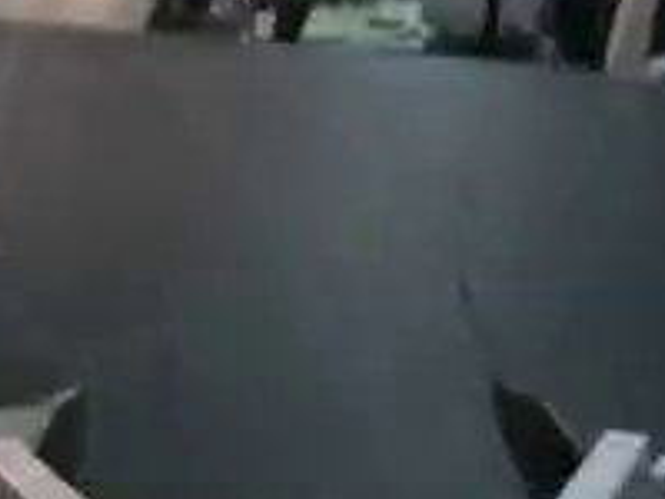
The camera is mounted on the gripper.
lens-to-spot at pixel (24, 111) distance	64 cm
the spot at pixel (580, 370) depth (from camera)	43 cm
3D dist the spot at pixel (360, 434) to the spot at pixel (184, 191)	22 cm
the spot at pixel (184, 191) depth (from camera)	55 cm
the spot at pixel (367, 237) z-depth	53 cm
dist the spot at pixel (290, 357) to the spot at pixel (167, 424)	7 cm
